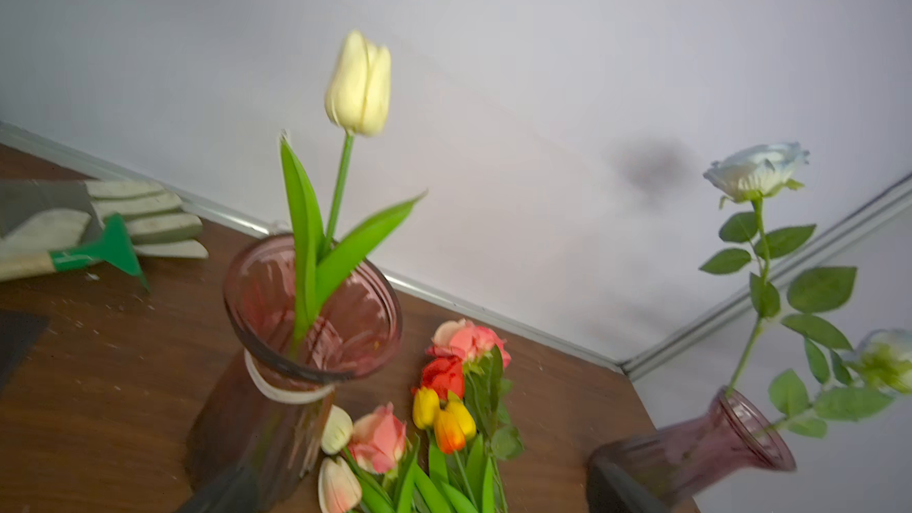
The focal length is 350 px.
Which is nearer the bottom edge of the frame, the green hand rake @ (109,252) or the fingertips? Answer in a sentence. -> The fingertips are nearer the bottom of the frame than the green hand rake @ (109,252).
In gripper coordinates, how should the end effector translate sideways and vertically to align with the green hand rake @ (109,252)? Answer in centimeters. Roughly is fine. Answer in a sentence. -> Aligning the claw with the green hand rake @ (109,252) in gripper coordinates takes 30 centimetres left and 5 centimetres down.
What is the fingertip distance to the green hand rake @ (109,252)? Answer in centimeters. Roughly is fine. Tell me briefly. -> About 39 centimetres from the green hand rake @ (109,252).
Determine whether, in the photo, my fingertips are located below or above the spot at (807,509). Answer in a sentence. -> The fingertips appear above the spot at (807,509) in the photo.
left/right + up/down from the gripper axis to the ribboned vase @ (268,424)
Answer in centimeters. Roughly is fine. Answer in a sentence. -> Aligning the claw with the ribboned vase @ (268,424) in the tool frame takes 10 centimetres left and 9 centimetres down.
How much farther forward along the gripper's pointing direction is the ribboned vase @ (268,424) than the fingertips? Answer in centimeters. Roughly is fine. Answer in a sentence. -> I'd say 10 centimetres.
